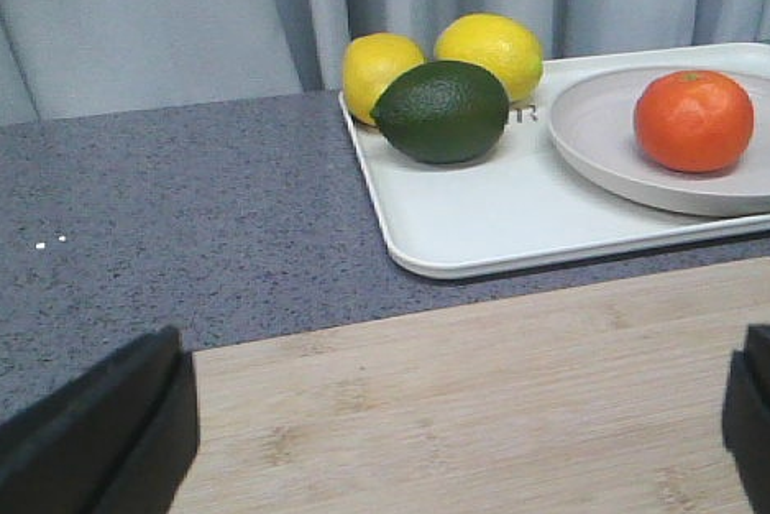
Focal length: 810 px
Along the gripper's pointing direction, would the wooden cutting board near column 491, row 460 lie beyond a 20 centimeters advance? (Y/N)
N
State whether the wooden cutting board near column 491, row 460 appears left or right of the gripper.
My answer: right.
